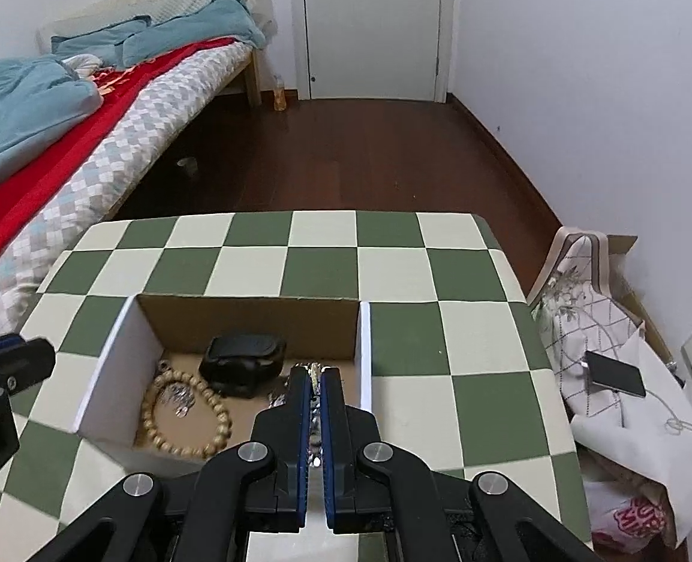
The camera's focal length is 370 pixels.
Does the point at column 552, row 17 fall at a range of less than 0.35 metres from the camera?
nope
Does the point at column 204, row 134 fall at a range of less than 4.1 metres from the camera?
yep
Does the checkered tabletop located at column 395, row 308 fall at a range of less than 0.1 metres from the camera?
nope
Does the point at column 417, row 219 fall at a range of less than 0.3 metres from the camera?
nope
